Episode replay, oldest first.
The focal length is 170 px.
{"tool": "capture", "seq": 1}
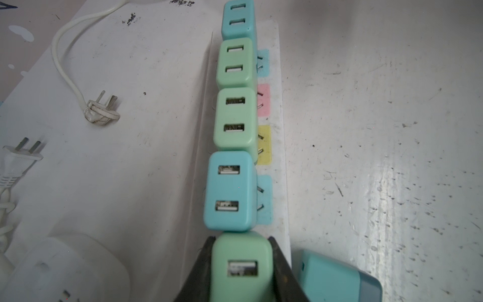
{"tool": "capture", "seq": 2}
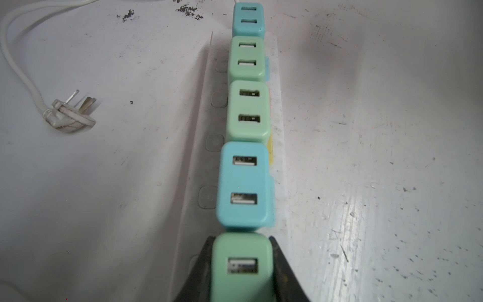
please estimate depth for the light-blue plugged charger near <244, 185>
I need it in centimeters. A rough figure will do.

8 centimetres

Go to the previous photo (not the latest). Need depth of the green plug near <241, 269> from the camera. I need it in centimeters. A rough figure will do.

7 centimetres

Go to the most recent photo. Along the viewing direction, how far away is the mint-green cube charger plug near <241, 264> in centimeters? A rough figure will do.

7 centimetres

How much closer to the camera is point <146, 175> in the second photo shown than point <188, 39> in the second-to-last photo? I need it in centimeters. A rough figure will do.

9 centimetres

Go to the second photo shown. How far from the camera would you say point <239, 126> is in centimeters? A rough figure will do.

10 centimetres

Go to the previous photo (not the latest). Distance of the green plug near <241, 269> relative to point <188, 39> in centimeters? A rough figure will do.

28 centimetres

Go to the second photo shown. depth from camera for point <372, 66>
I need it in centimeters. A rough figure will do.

23 centimetres

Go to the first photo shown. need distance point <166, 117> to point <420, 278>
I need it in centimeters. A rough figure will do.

27 centimetres

